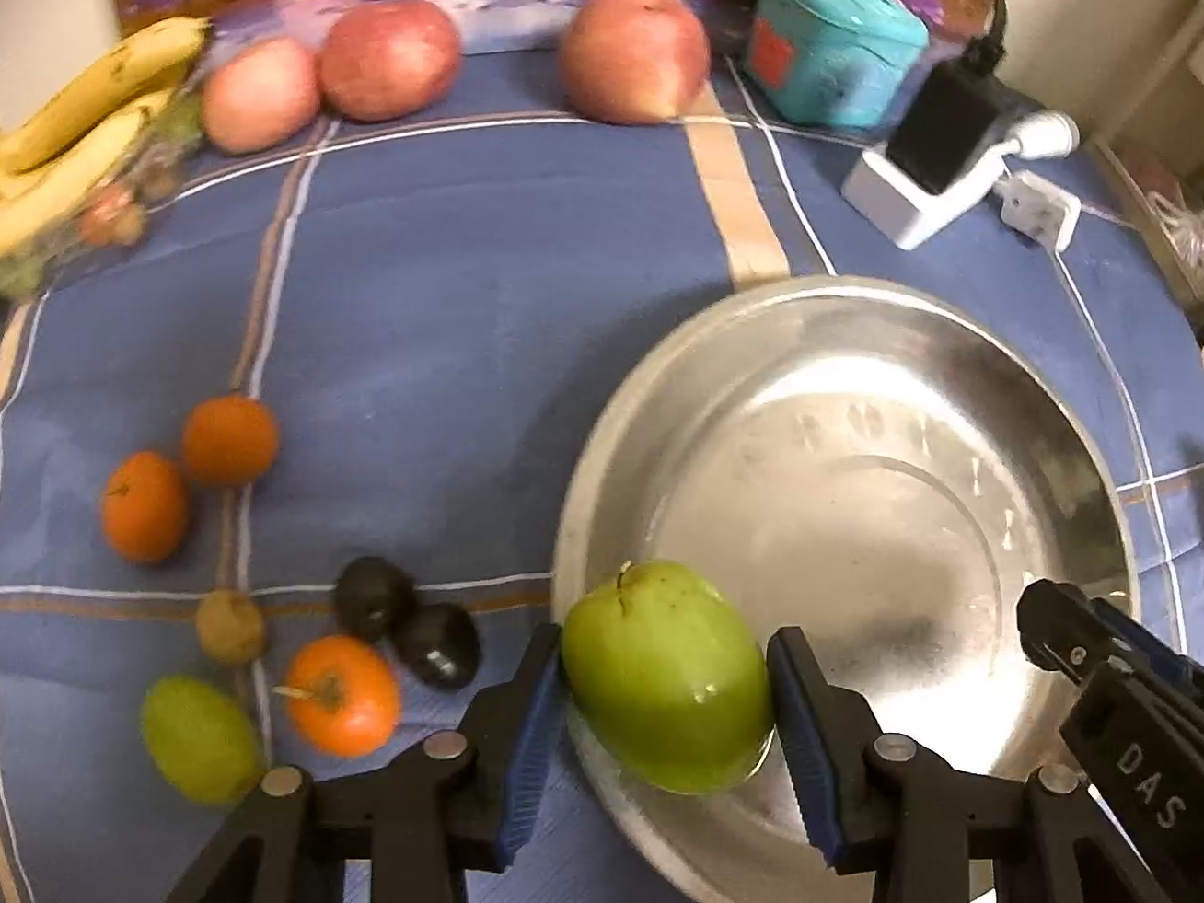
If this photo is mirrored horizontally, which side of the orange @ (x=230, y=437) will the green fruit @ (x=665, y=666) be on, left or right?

left

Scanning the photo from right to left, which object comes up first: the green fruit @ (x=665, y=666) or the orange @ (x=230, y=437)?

the green fruit

